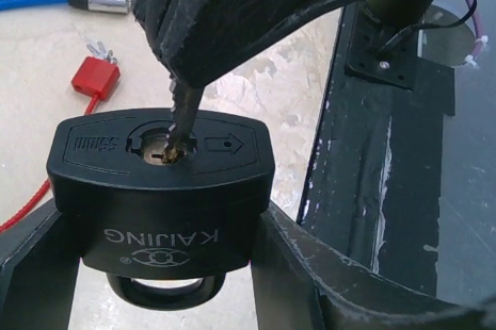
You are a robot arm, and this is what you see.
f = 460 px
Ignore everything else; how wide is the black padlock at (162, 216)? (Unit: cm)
Approx. 5 cm
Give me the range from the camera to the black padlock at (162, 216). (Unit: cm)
Approx. 11 cm
